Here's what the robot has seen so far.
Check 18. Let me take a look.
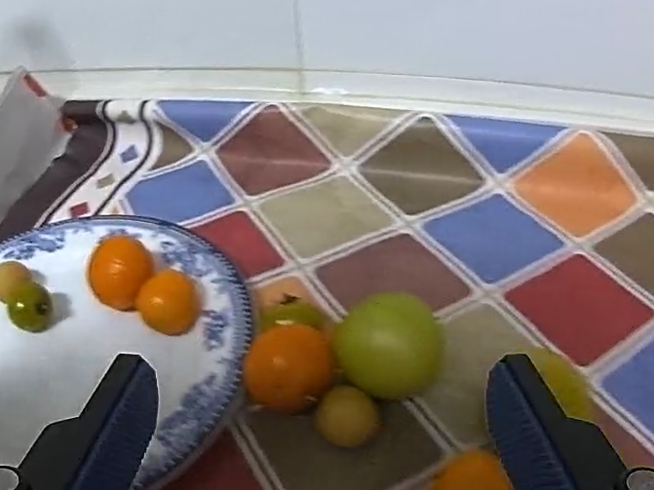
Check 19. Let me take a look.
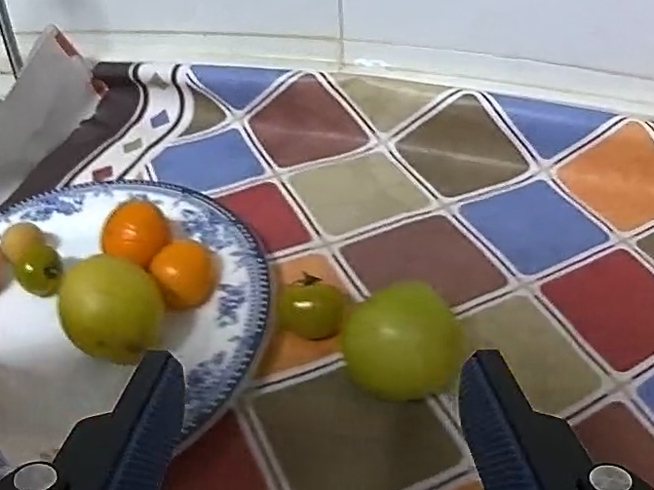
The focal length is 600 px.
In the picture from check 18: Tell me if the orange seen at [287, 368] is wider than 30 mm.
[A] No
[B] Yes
B
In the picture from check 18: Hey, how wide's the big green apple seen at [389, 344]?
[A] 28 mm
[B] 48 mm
B
